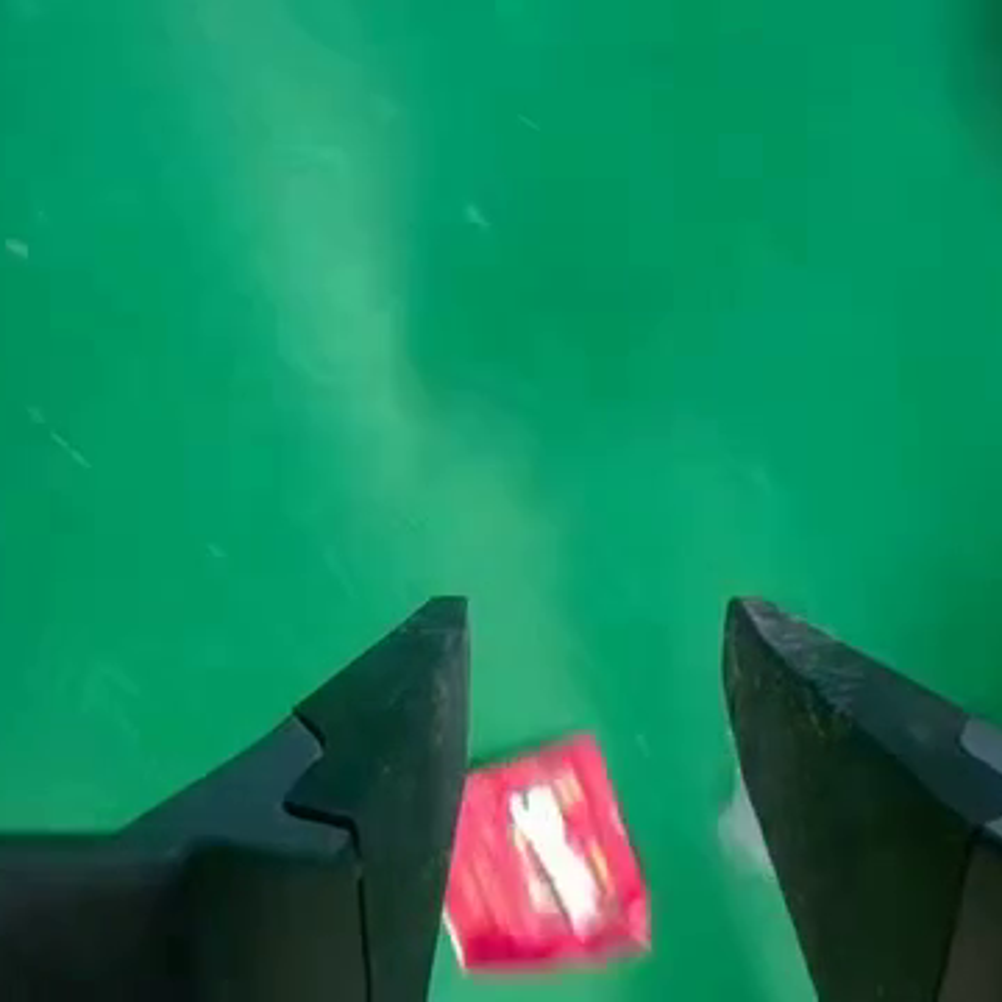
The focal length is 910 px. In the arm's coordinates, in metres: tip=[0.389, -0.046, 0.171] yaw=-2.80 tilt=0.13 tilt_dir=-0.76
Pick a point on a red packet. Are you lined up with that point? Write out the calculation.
Red packet: pixel (541, 864)
Where the gripper would land: (604, 420)
Gap right in the image: about -0.019 m
Gap up in the image: about -0.154 m
Image right, in the arm's axes = (cos(yaw), sin(yaw)) = (cos(-2.80), sin(-2.80)) = (-0.942, -0.335)
Image up, in the arm's axes = (-sin(yaw), cos(yaw)) = (0.335, -0.942)
Move = gap right * image right + gap up * image up = -0.019 * (-0.942, -0.335) + (-0.154) * (0.335, -0.942) = (-0.034, 0.151) m
Goal = tip + move = (0.389, -0.046) + (-0.034, 0.151) = (0.355, 0.105) m
Length of the move = sqrt((-0.034)^2 + 0.151^2) = 0.155 m
Lined up (within 0.02 m)? 0.155 >= 0.02, so no
